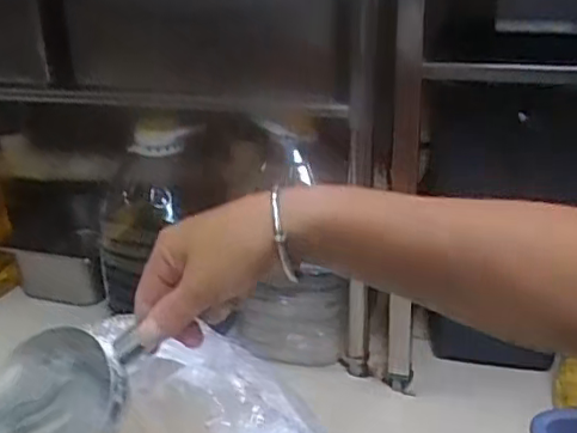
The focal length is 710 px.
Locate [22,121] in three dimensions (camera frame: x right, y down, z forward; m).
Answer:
(-0.577, -0.206, 1.531)

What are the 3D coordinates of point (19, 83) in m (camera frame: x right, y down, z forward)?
(-0.493, -0.244, 1.294)

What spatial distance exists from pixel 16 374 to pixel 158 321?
116mm

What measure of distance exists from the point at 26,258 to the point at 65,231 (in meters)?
0.132

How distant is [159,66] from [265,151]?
0.867ft

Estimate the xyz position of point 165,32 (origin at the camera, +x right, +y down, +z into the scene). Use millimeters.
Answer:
(-208, -310, 1204)

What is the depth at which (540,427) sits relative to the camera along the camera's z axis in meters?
1.040

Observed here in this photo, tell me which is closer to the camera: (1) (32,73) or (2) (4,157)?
(1) (32,73)

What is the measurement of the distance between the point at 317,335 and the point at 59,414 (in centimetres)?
89.6

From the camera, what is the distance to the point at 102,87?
1292 millimetres

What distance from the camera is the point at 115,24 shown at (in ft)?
3.939

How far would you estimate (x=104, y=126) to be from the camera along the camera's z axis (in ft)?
4.724

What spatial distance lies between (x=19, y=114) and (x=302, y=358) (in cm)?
79.4

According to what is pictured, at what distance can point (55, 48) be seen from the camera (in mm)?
1220

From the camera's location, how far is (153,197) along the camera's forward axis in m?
1.260

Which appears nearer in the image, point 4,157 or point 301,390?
point 301,390

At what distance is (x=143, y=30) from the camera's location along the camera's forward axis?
120.0cm

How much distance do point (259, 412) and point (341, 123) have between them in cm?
70.8

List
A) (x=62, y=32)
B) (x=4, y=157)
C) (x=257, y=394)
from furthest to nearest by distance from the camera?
(x=4, y=157) > (x=62, y=32) > (x=257, y=394)

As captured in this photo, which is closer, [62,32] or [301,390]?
[62,32]

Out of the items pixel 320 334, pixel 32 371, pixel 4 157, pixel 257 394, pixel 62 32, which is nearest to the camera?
pixel 32 371

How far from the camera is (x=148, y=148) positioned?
1.294 m

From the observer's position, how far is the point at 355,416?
1.324 meters
